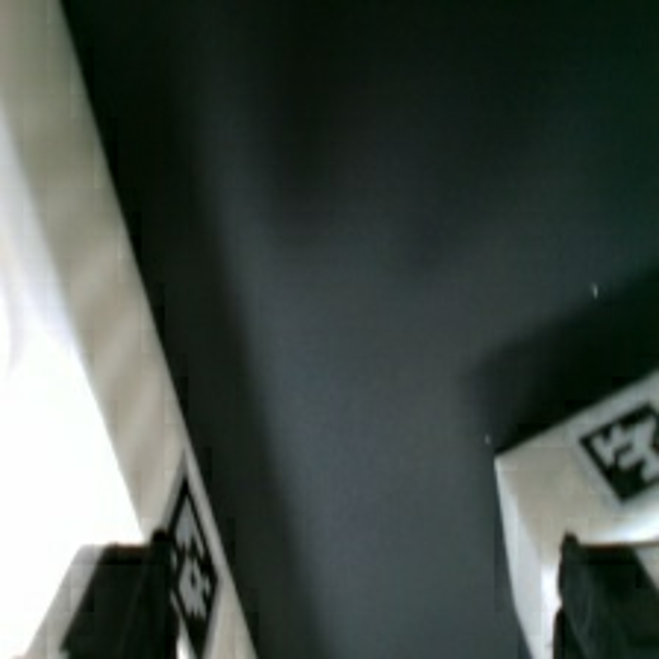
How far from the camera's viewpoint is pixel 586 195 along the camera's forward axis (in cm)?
12.1

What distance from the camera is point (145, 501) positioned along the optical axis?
0.333ft

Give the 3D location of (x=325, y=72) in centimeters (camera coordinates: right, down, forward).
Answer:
(-0.2, -3.4, 11.2)

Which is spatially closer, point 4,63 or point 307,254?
point 4,63

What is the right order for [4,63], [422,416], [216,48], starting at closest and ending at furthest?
[4,63], [216,48], [422,416]

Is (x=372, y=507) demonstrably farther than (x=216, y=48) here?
Yes

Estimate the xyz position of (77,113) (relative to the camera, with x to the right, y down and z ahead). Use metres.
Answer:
(-0.058, -0.027, 0.106)

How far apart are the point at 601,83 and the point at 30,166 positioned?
127 mm

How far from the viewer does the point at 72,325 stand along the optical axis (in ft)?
0.29

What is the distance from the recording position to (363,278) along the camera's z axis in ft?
0.40

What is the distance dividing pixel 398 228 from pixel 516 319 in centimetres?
3.6

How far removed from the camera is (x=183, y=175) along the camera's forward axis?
0.379ft

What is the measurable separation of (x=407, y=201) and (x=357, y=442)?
0.04m

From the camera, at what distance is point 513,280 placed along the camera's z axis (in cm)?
12.4

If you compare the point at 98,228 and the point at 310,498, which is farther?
the point at 310,498

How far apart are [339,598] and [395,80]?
0.280 ft

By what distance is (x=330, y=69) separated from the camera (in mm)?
112

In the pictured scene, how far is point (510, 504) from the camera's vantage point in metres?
0.13

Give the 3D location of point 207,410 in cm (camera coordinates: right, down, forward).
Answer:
(-3.5, 1.3, 12.7)

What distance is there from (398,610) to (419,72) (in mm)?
89

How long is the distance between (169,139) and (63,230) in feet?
0.10

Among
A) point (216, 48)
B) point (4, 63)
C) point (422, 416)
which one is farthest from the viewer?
point (422, 416)

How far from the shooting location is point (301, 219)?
0.12 metres
